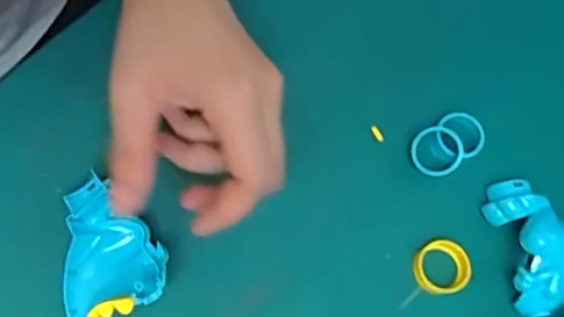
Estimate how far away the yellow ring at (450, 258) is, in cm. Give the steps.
Edges: (412, 267), (472, 267)
Physical size ≈ 3.0 cm
Apparent size = 472 − 412 = 60 px
Focal length ≈ 680 px
Distance from the camera = focal length × physical size ÷ apparent size = 680 × 3.0 ÷ 60 = 34.0 cm
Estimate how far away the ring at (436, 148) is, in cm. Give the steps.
Edges: (409, 151), (463, 151)
Physical size ≈ 2.8 cm
Apparent size = 463 − 409 = 54 px
Distance from the camera = focal length × physical size ÷ apparent size = 680 × 2.8 ÷ 54 = 35.3 cm
